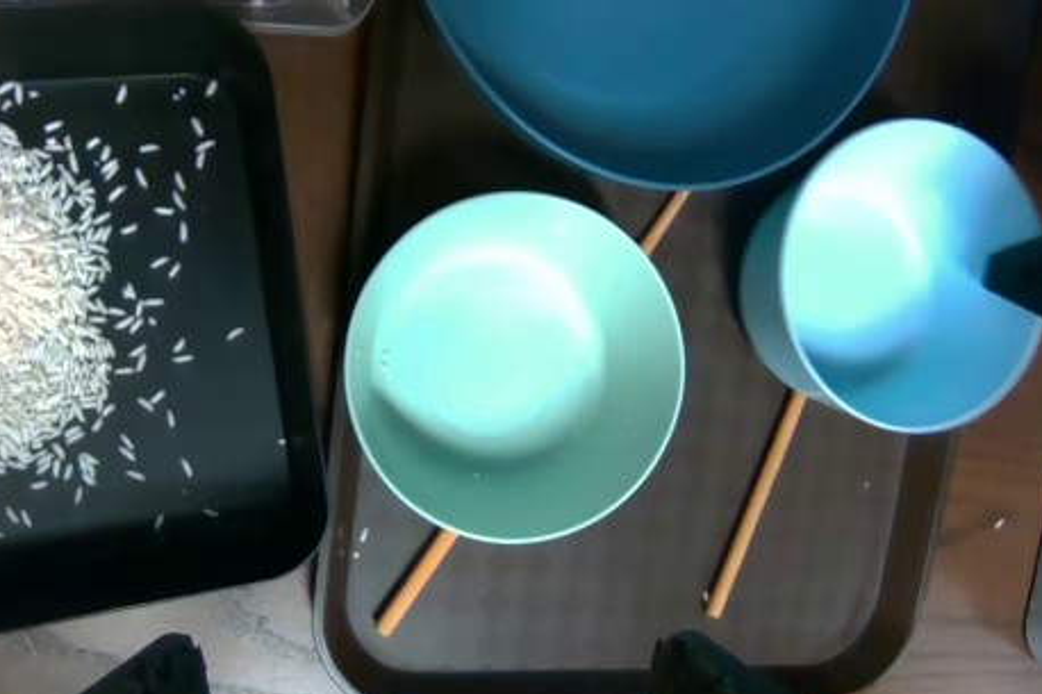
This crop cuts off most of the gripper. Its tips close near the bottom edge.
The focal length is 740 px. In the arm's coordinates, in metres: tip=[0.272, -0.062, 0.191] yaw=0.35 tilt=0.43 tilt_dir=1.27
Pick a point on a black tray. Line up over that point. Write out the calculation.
Black tray: at (83, 565)
Where the gripper would land: (283, 440)
Offset right in the image ≈ -0.073 m
Offset up in the image ≈ -0.043 m
Image right, in the arm's axes = (cos(yaw), sin(yaw)) = (cos(0.35), sin(0.35)) = (0.939, 0.343)
Image up, in the arm's axes = (-sin(yaw), cos(yaw)) = (-0.343, 0.939)
Move = offset right * image right + offset up * image up = -0.073 * (0.939, 0.343) + (-0.043) * (-0.343, 0.939) = (-0.054, -0.065) m
Target = tip + move = (0.272, -0.062) + (-0.054, -0.065) = (0.218, -0.127) m
Length of the move = sqrt((-0.054)^2 + (-0.065)^2) = 0.085 m
Lined up to begin with (within 0.02 m)? 0.085 >= 0.02, so no
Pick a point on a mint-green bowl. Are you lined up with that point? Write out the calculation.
Mint-green bowl: at (513, 356)
Where the gripper would land: (283, 440)
Offset right in the image ≈ 0.091 m
Offset up in the image ≈ 0.032 m
Image right, in the arm's axes = (cos(yaw), sin(yaw)) = (cos(0.35), sin(0.35)) = (0.939, 0.343)
Image up, in the arm's axes = (-sin(yaw), cos(yaw)) = (-0.343, 0.939)
Move = offset right * image right + offset up * image up = 0.091 * (0.939, 0.343) + 0.032 * (-0.343, 0.939) = (0.074, 0.061) m
Target = tip + move = (0.272, -0.062) + (0.074, 0.061) = (0.346, -0.001) m
Length of the move = sqrt(0.074^2 + 0.061^2) = 0.096 m
Lined up (within 0.02 m)? 0.096 >= 0.02, so no
